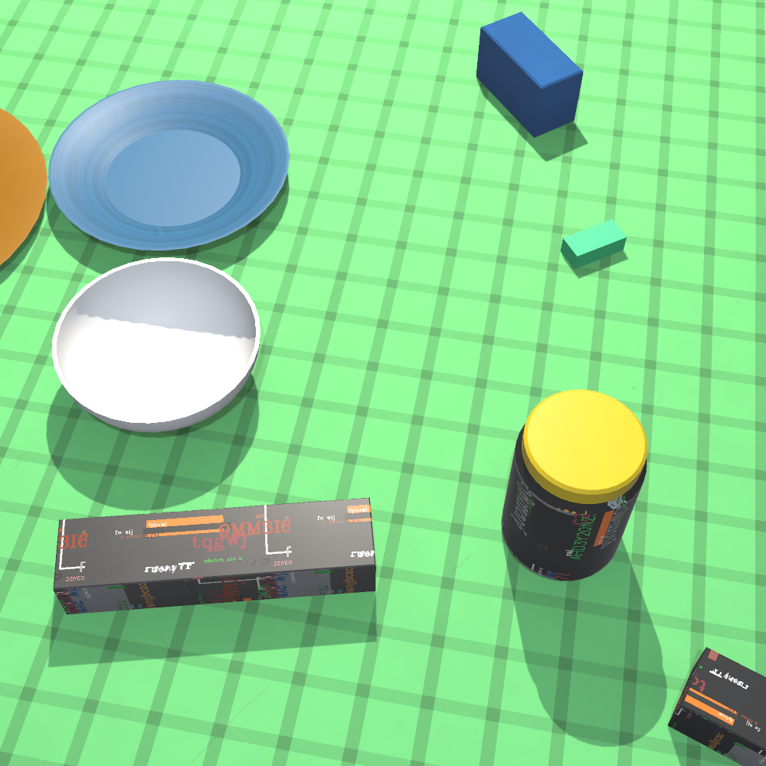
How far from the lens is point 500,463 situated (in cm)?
78.8

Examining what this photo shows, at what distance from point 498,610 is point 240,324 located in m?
0.275

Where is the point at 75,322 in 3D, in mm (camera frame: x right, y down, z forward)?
(-218, -43, 811)

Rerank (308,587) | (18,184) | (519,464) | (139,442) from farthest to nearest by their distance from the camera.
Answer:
(18,184) > (139,442) > (308,587) > (519,464)

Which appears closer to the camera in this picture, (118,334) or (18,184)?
(118,334)

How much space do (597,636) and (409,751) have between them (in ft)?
0.455

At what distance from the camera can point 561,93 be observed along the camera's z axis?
94.5 cm

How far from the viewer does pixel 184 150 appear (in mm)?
954

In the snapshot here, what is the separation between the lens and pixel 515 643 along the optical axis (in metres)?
0.714

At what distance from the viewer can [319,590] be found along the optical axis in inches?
28.50

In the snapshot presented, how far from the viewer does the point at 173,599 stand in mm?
717

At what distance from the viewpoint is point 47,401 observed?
0.815 metres

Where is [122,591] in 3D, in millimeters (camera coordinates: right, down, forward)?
(-160, 128, 702)

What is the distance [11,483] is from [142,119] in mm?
352

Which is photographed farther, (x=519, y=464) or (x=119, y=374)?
(x=119, y=374)

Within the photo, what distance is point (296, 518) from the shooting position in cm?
71.9

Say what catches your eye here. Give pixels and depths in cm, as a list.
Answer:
- bowl (157, 344): 83.9 cm
- block (528, 73): 93.5 cm

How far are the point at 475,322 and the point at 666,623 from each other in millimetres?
264
